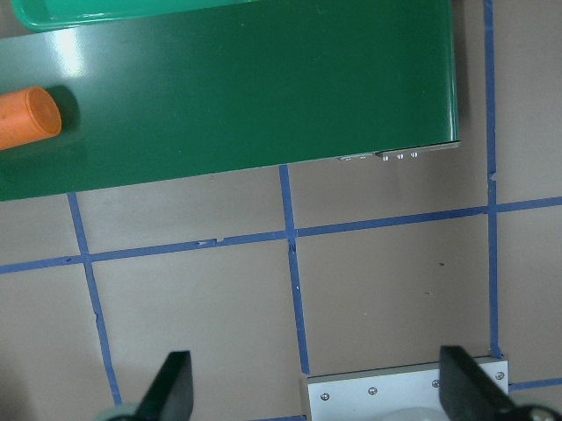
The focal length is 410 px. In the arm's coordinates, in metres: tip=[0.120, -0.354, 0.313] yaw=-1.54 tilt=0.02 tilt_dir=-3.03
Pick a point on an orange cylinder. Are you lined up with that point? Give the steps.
Orange cylinder: at (30, 116)
Spot straight below the gripper: (293, 222)
Offset right in the picture ≈ -0.228 m
Offset up in the picture ≈ 0.118 m
Picture right, in the arm's axes = (cos(yaw), sin(yaw)) = (cos(-1.54), sin(-1.54)) = (0.031, -1.000)
Picture up, in the arm's axes = (-sin(yaw), cos(yaw)) = (1.000, 0.031)
Move = offset right × picture right + offset up × picture up = -0.228 × (0.031, -1.000) + 0.118 × (1.000, 0.031) = (0.111, 0.232) m
New position = tip + move = (0.120, -0.354) + (0.111, 0.232) = (0.231, -0.122) m
Distance to move = √(0.111² + 0.232²) = 0.257 m
Lined up (within 0.02 m)? 0.257 ≥ 0.02, so no
